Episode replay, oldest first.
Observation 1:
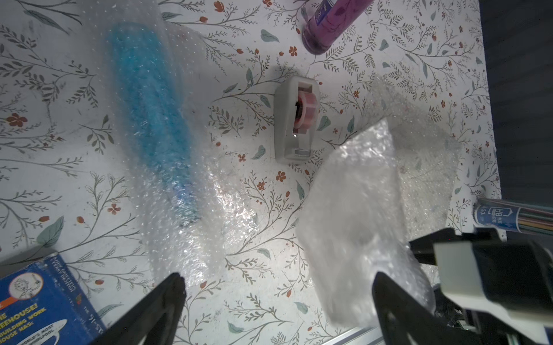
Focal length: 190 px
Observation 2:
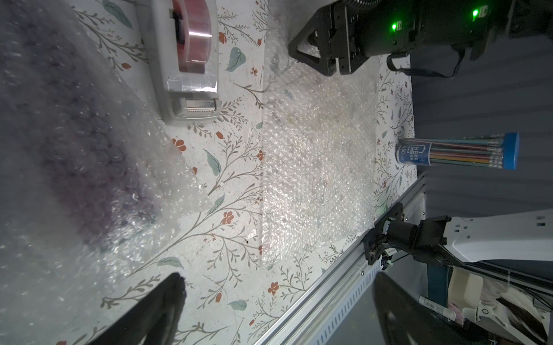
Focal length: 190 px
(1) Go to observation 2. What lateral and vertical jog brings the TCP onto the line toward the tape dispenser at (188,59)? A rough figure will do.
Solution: Left by 74 mm and up by 94 mm.
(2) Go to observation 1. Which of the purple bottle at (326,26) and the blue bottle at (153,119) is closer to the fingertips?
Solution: The blue bottle.
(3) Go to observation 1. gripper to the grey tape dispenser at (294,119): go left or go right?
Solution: Right.
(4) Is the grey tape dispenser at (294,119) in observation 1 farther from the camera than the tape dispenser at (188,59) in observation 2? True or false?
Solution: True.
